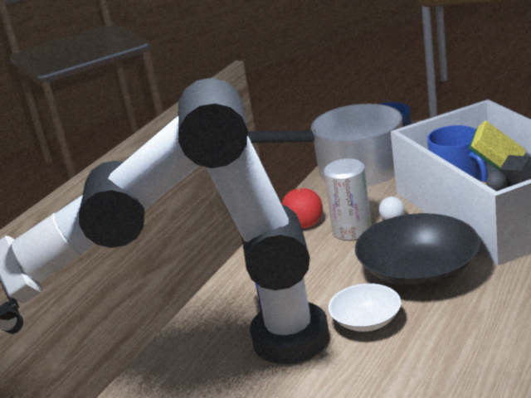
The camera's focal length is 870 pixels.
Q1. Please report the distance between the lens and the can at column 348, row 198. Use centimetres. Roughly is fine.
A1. roughly 140 centimeters

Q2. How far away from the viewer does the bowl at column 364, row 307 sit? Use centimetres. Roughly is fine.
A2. roughly 126 centimeters

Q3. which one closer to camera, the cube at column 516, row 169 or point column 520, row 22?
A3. the cube at column 516, row 169

